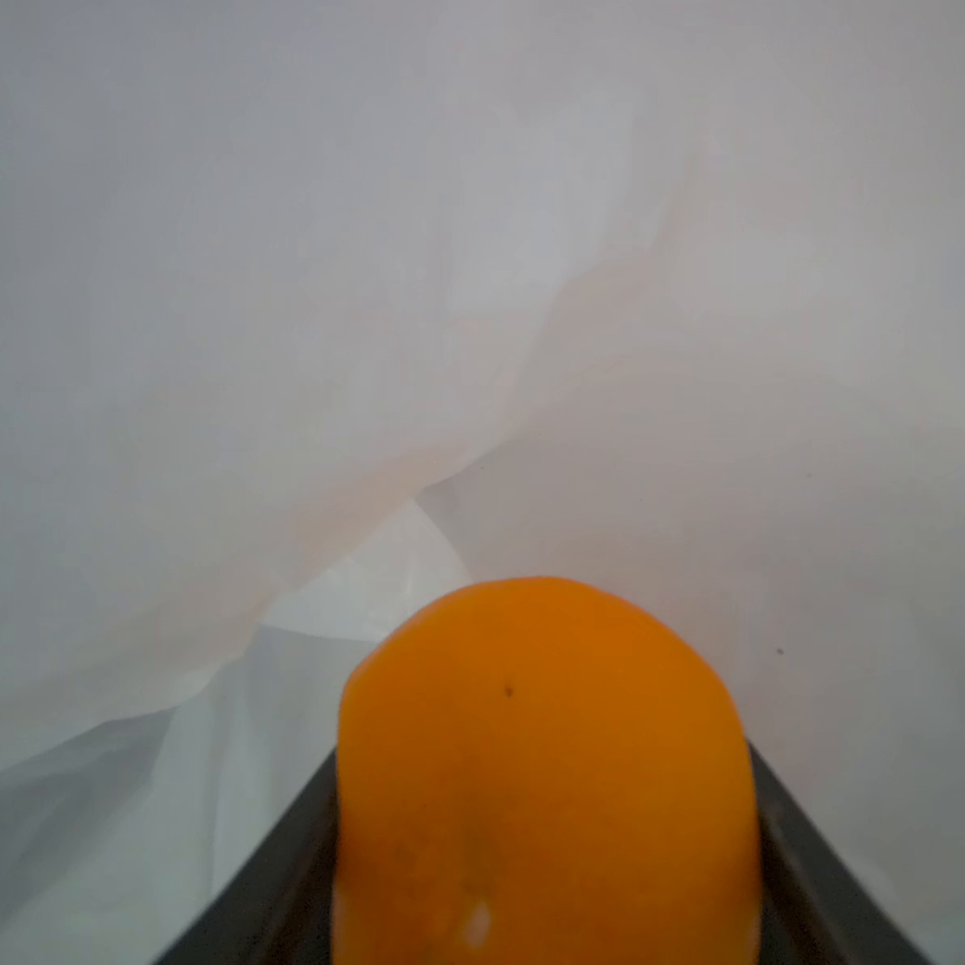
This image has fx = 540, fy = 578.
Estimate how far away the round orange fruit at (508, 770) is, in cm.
7.7
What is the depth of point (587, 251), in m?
0.181
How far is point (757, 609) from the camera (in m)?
0.134
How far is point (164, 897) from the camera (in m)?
0.184
